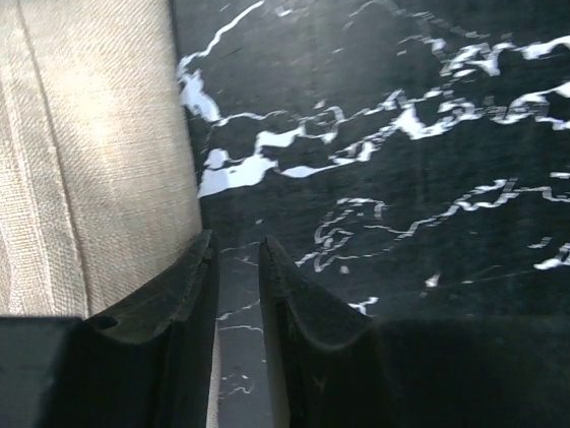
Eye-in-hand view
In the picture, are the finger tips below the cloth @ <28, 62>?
yes
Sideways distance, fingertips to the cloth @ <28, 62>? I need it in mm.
58mm to the left
